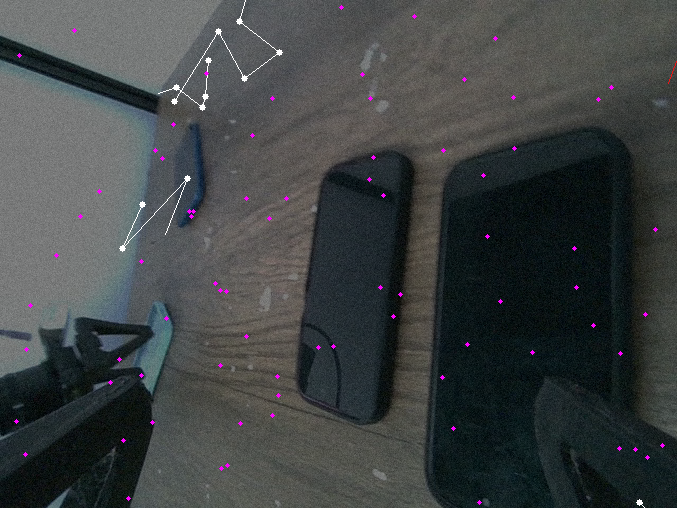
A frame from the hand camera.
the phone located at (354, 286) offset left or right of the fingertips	7 millimeters right
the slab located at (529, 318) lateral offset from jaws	70 millimeters right
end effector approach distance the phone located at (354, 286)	134 millimeters
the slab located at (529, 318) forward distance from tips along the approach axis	58 millimeters
